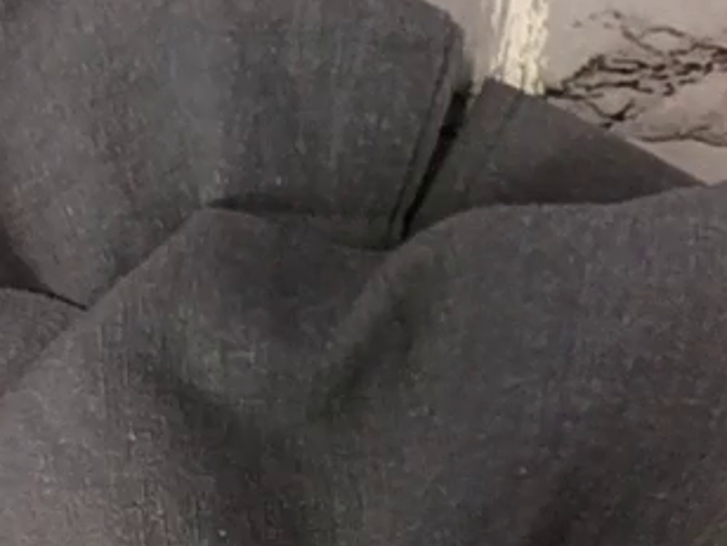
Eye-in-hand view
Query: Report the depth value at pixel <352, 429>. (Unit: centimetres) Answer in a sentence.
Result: Pixel <352, 429> lies at roughly 11.1 centimetres from the camera.
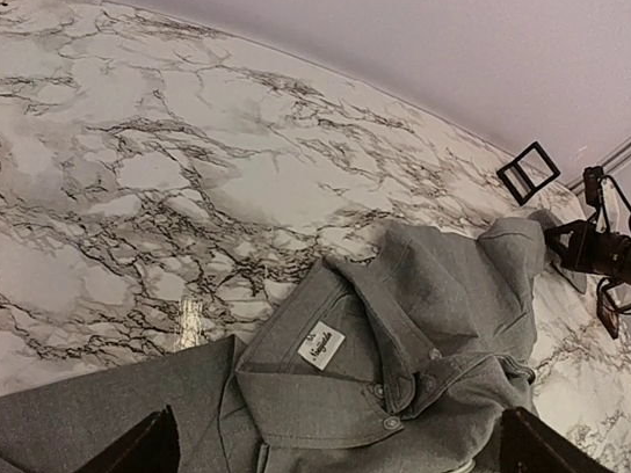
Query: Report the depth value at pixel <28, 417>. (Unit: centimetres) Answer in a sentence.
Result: Pixel <28, 417> lies at roughly 16.6 centimetres from the camera.
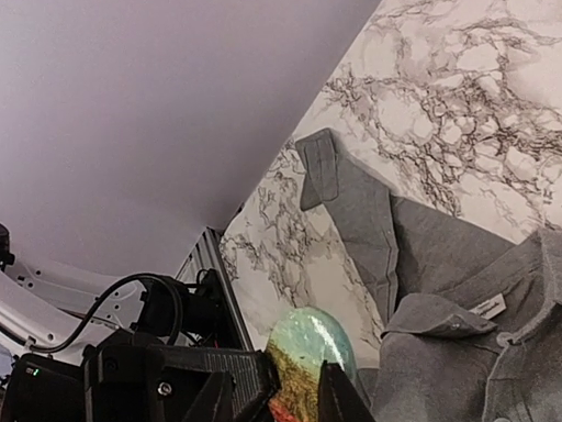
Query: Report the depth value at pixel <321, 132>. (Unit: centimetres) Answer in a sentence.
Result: Pixel <321, 132> lies at roughly 53.4 centimetres from the camera.
